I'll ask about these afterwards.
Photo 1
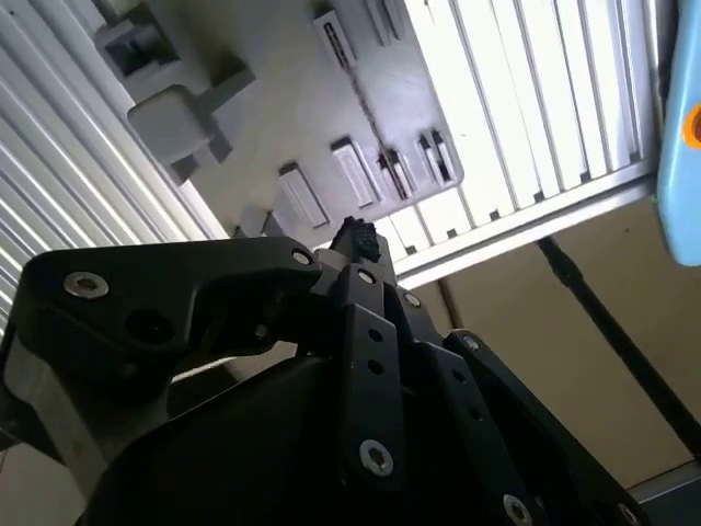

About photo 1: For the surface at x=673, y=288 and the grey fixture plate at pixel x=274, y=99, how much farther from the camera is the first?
~40.1 inches
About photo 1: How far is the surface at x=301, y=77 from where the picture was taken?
~12.3 inches
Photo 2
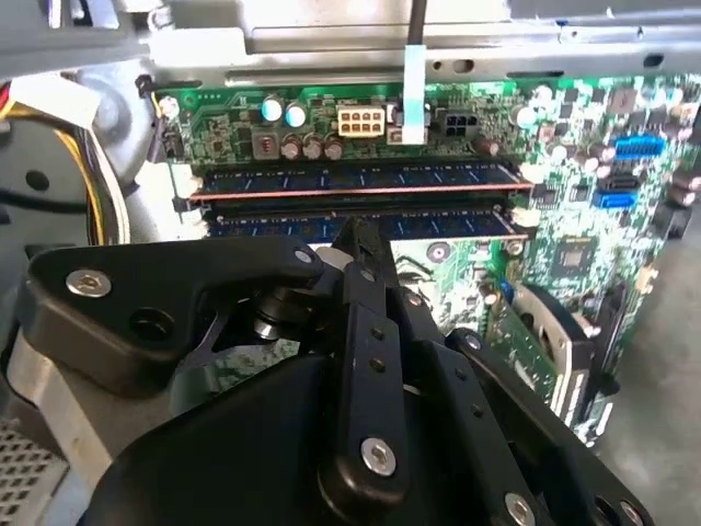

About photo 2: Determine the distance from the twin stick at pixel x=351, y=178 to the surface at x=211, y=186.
~2.2 inches
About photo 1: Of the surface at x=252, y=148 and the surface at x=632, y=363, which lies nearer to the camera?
the surface at x=252, y=148
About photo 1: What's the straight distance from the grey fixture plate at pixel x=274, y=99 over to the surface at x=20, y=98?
~7.6 inches
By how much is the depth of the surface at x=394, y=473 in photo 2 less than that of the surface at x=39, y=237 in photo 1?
12.8 inches
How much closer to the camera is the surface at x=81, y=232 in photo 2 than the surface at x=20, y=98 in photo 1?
4.4 inches
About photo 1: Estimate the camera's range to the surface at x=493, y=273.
~52.3 inches
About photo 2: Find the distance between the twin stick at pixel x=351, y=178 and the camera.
~7.0 inches
